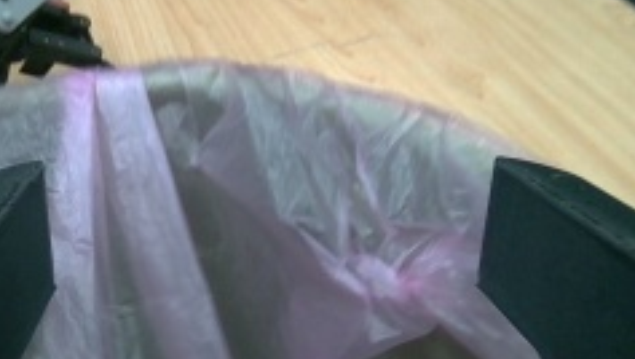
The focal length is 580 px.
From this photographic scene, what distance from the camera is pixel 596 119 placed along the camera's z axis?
1.424 ft

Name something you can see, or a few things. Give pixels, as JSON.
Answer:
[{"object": "bag", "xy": [188, 231]}]

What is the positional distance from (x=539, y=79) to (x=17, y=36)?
0.36 metres

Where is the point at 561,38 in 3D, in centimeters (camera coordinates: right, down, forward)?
(18.9, -11.2, 49.0)

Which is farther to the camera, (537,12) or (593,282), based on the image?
(537,12)

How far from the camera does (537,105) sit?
1.435 feet

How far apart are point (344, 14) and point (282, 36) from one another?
2.37 inches

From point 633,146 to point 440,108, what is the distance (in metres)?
0.12

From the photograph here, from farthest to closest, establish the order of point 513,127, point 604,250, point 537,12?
point 537,12
point 513,127
point 604,250

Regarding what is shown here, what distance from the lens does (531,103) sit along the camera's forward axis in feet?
1.44

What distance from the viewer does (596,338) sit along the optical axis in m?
0.08

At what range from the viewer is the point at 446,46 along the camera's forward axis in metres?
0.47

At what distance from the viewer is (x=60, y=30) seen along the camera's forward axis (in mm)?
353

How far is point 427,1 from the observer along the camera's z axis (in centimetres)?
51.3

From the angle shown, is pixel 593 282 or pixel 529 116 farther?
pixel 529 116

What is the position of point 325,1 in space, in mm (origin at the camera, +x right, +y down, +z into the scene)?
(6, -154, 504)

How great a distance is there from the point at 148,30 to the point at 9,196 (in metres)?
0.41

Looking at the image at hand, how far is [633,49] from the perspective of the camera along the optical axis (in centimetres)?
48.8
